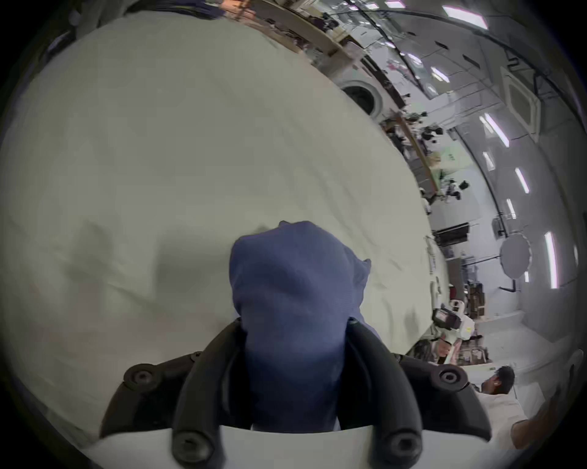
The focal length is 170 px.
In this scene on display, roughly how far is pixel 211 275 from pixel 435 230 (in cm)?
557.7

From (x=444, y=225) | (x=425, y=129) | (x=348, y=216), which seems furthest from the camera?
(x=444, y=225)

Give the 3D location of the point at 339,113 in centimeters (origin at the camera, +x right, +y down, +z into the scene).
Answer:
(14.2, -38.1, 44.8)

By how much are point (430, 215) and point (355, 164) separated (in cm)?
517.7

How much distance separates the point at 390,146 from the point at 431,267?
721 mm

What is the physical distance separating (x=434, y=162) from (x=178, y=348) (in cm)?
318.3

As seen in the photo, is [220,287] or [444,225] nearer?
[220,287]

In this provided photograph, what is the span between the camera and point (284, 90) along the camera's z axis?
28.5cm

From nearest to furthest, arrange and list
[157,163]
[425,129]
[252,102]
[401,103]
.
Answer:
[157,163]
[252,102]
[401,103]
[425,129]

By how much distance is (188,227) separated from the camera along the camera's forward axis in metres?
0.132

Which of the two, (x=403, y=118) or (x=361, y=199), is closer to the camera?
(x=361, y=199)

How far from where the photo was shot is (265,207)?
187mm

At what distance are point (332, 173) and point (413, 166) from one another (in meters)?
5.446

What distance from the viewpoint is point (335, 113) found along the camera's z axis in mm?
423

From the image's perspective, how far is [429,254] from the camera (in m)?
0.752

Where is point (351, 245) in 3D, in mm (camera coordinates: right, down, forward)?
(94, 18, 275)

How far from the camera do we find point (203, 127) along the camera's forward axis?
156mm

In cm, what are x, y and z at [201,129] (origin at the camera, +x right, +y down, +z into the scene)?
(-10.4, -11.9, 15.5)

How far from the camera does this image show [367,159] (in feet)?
1.481

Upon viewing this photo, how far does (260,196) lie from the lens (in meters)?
0.187

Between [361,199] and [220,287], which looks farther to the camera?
[361,199]

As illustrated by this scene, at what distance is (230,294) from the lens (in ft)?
0.467
